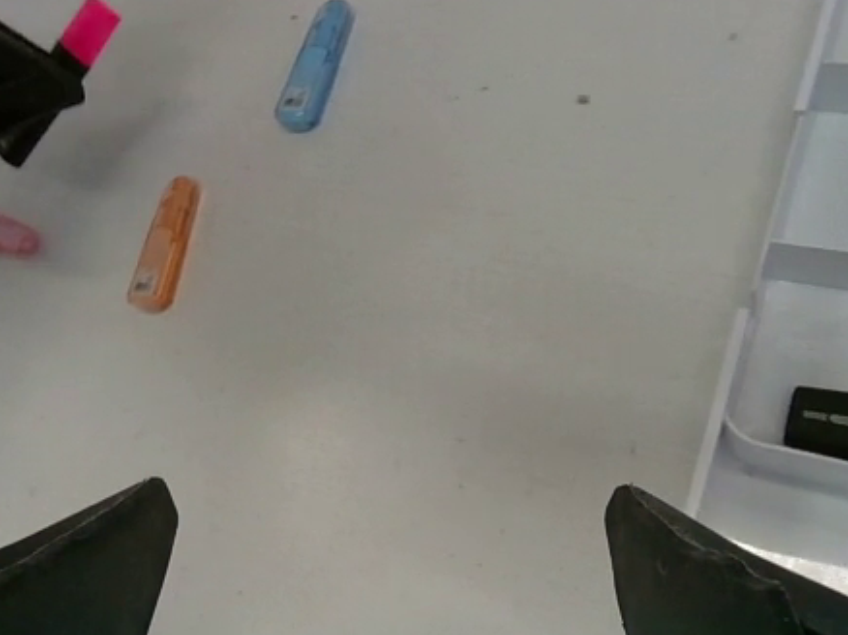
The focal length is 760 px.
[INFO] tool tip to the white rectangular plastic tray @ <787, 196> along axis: 7 inches
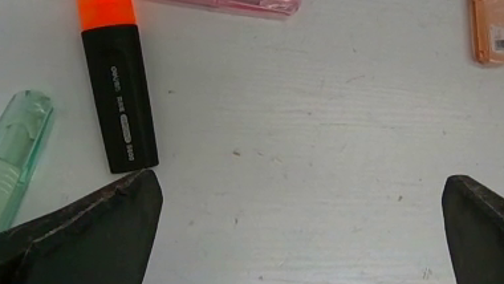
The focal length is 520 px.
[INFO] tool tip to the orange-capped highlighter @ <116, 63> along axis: 4 inches
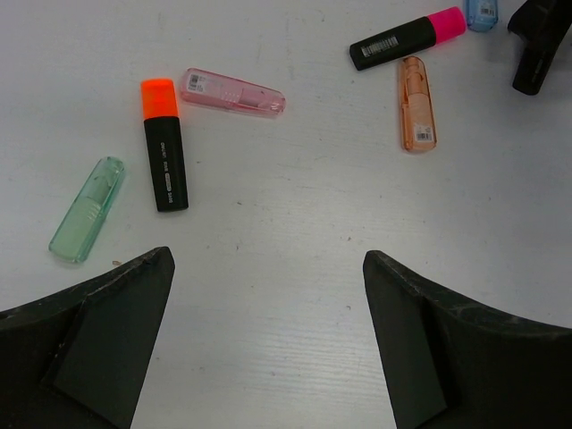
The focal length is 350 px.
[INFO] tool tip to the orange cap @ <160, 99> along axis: 6 inches
